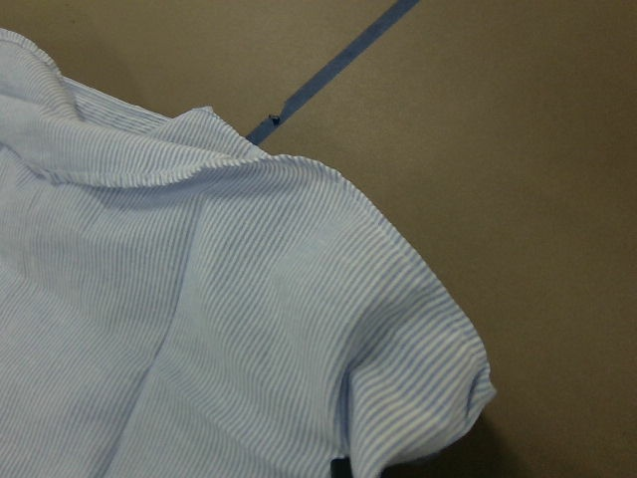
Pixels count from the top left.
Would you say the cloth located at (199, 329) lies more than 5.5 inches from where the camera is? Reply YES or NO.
YES
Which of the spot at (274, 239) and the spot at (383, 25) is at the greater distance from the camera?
spot at (383, 25)
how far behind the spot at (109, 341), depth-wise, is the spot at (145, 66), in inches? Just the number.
2.8
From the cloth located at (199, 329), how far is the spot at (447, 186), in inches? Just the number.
5.4
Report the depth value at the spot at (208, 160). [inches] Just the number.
8.4
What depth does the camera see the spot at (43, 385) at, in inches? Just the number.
9.3
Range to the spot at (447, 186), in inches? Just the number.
8.9
